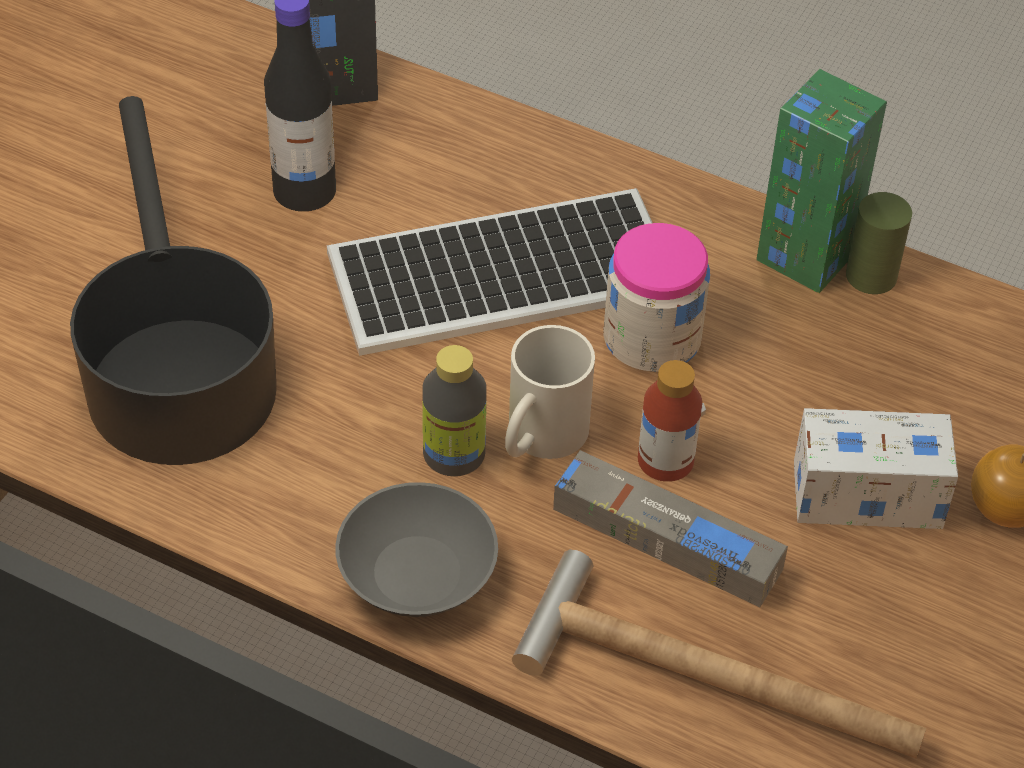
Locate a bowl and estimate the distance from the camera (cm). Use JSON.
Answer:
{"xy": [416, 549], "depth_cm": 181.1}

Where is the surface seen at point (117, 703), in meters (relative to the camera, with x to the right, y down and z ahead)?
(-0.292, 0.236, 1.621)

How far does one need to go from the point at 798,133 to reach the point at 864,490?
0.321 meters

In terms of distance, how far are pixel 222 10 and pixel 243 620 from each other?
796 millimetres

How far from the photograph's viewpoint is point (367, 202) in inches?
81.70

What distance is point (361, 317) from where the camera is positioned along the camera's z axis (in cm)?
195.8

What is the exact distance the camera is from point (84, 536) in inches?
108.25

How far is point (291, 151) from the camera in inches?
79.00

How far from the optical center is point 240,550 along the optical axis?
1811 mm

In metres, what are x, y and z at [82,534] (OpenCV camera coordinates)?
(-0.539, 0.189, 2.751)

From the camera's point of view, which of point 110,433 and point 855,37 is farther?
point 855,37

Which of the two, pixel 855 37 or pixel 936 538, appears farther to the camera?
pixel 855 37

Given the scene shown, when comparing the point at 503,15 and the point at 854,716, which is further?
the point at 503,15

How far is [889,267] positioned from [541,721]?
560mm

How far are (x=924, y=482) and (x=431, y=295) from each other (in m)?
0.477

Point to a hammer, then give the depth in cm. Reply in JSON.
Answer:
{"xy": [694, 662], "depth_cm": 172.3}

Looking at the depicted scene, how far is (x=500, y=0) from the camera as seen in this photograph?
3.433m

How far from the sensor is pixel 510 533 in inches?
72.01

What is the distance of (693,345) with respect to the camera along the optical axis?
1937mm
